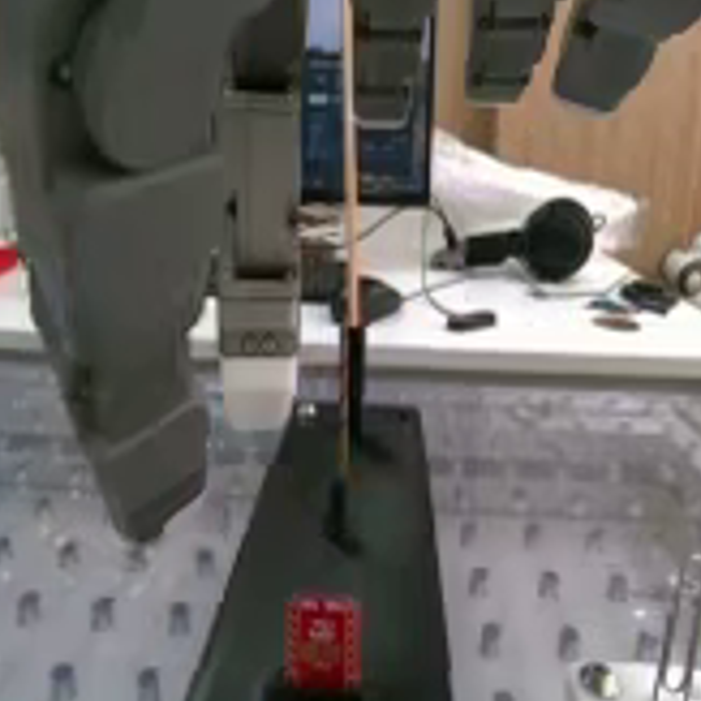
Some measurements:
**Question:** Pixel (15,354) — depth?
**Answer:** 25.9 inches

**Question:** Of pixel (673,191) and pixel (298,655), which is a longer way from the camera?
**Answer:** pixel (673,191)

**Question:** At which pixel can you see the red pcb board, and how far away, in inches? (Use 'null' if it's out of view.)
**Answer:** (328,642), 5.8 inches

